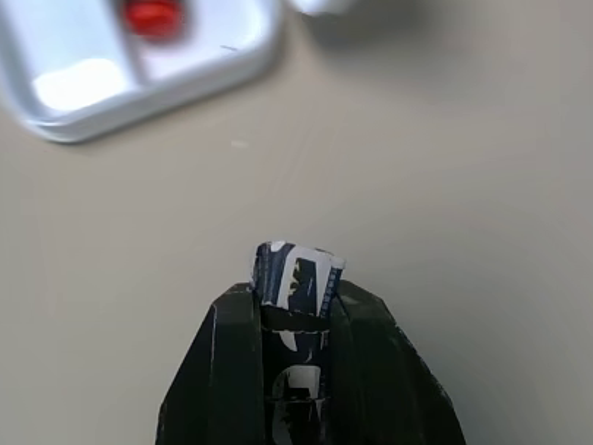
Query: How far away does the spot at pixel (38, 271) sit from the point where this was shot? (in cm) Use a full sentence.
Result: In this image, the depth of the spot at pixel (38, 271) is roughly 17.2 centimeters.
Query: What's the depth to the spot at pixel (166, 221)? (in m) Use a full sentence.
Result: Relative to the camera, the spot at pixel (166, 221) sits at a depth of 0.178 meters.
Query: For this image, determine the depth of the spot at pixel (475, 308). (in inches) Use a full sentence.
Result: In this image, the depth of the spot at pixel (475, 308) is roughly 7.2 inches.
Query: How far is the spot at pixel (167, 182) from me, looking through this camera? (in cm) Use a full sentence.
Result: The spot at pixel (167, 182) appears at a camera distance of 17.9 centimeters.
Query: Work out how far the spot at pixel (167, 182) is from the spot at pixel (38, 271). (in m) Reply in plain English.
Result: Straight-line distance, the spot at pixel (167, 182) to the spot at pixel (38, 271): 0.049 meters.
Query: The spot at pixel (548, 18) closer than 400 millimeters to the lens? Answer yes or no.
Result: Yes
